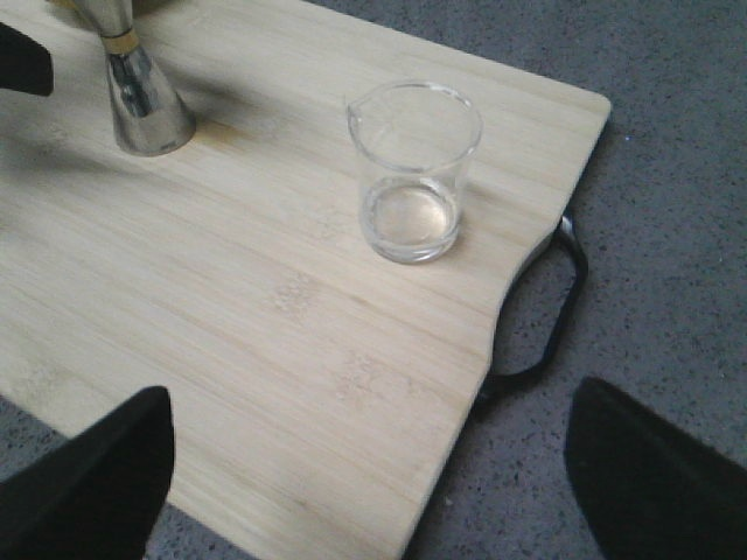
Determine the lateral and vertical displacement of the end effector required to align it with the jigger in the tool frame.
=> Left: 104 mm; up: 39 mm.
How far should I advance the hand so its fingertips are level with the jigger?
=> ~184 mm.
